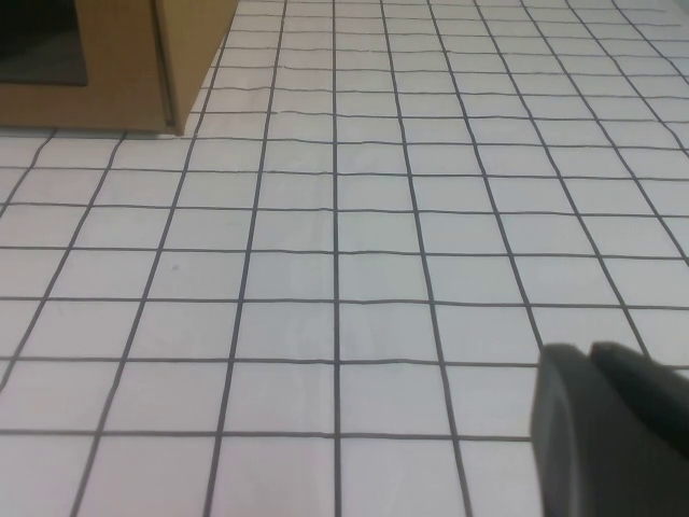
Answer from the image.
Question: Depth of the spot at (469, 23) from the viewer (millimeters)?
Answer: 621 mm

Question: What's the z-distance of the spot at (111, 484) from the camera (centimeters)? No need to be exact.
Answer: 25 cm

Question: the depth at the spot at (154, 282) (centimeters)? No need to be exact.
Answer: 33 cm

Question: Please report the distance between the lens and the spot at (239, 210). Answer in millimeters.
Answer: 383 mm

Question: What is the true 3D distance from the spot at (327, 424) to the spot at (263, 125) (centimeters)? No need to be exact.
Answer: 26 cm

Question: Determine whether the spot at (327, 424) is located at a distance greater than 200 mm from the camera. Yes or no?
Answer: yes

